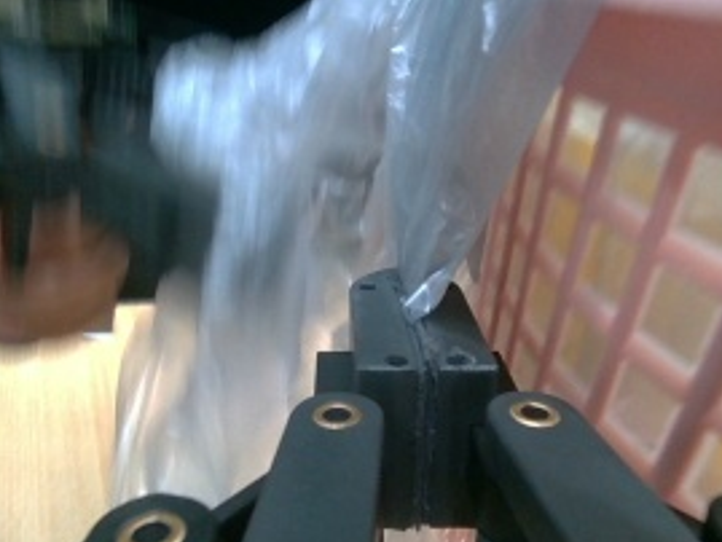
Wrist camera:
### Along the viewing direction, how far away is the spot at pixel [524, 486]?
62 millimetres

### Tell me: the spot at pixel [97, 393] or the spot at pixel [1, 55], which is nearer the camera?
the spot at pixel [1, 55]

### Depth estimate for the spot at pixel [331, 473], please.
61 millimetres

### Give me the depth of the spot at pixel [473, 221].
105 millimetres

